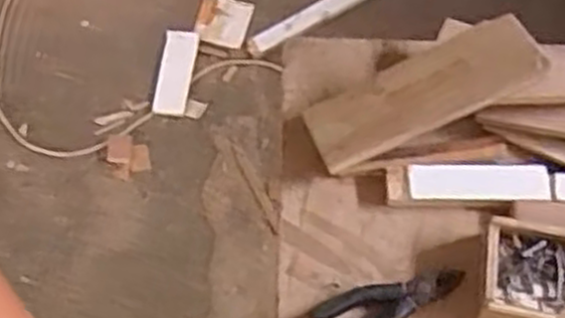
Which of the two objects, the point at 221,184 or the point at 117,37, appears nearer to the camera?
the point at 221,184

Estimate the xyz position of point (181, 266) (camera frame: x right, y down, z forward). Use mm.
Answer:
(-203, 215, 1553)

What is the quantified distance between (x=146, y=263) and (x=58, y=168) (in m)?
0.29

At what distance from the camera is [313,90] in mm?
849

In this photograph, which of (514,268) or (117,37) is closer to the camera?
(514,268)

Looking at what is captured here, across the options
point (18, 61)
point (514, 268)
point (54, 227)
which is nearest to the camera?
point (514, 268)

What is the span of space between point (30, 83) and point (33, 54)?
7.5cm

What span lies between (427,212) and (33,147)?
1.10 metres

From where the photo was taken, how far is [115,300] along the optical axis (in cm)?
148.3

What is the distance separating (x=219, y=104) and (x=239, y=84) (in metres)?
0.07

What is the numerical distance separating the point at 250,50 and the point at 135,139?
34.5cm

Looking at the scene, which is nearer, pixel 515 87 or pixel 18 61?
pixel 515 87

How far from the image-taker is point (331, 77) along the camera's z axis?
85.2cm

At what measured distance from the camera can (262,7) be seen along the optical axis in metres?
1.87

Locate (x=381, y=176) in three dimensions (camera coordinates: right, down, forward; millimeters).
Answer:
(97, 18, 792)

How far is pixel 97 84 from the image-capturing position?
1734 millimetres

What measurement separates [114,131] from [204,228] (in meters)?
0.30

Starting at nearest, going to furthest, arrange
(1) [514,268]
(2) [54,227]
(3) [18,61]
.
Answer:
(1) [514,268] < (2) [54,227] < (3) [18,61]

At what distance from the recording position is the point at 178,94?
69.05 inches

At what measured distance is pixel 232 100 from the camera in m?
1.75

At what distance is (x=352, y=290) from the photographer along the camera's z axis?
2.417 ft

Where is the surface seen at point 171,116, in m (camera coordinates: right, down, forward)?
(-0.246, -0.095, 1.721)

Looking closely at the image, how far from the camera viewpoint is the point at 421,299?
73.1cm
